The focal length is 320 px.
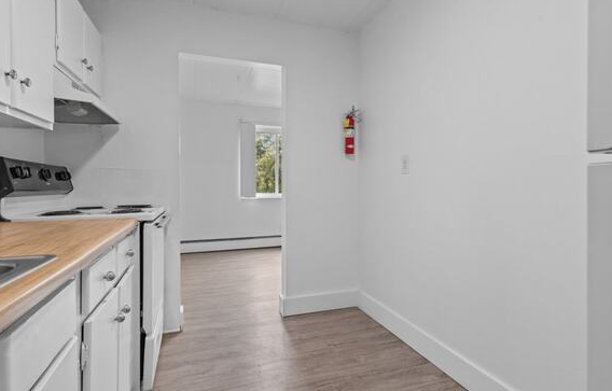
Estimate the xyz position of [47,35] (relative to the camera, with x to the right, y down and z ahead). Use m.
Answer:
(-1.14, -0.71, 1.37)

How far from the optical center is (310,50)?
2.67 m

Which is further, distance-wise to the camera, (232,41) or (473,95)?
(232,41)

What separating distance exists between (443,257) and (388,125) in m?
1.05

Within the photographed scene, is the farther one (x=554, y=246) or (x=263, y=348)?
(x=263, y=348)

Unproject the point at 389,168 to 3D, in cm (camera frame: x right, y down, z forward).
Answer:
(64, -21, 242)

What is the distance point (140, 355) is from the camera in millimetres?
1664

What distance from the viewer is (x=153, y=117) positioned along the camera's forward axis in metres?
2.27

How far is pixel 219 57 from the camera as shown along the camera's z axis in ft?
7.90

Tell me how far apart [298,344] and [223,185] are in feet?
11.1

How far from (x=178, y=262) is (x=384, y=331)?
1.60 m

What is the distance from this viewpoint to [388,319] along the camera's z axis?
2412mm

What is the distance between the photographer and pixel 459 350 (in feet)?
5.95

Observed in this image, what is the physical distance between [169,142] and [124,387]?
1543 mm

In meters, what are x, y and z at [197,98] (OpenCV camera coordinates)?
(-1.64, -1.47, 4.75)

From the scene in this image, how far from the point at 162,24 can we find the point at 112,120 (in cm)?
82

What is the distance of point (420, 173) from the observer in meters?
2.09

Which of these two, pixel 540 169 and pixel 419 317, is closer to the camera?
pixel 540 169

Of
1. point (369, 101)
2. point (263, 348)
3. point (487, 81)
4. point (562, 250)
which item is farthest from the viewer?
point (369, 101)

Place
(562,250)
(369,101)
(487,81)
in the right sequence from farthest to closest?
1. (369,101)
2. (487,81)
3. (562,250)

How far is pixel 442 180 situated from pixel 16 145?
8.02 ft

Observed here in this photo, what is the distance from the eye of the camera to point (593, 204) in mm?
682

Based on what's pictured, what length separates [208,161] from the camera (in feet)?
16.3
